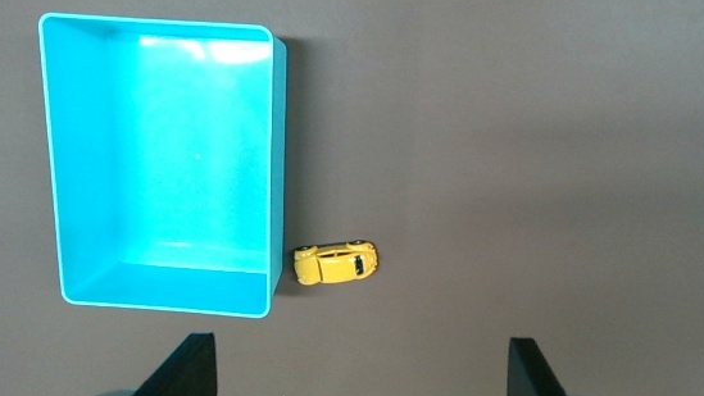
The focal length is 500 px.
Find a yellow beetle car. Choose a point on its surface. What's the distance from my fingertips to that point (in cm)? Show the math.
Where the fingertips would meet: at (362, 366), depth: about 16.4 cm
Yellow beetle car: at (331, 263), depth: about 62.2 cm
Forward = object depth - fingertip depth = 62.2 - 16.4 = 45.8 cm
Right of the fingertips: about -6.8 cm
Down from the fingertips: about 4.4 cm
Total distance = sqrt(forward^2 + right^2 + down^2) = sqrt(45.8^2 + (-6.8)^2 + 4.4^2) = 46.5 cm
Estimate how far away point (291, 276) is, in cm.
66.2
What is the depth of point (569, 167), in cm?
62.5
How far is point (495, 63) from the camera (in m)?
0.601
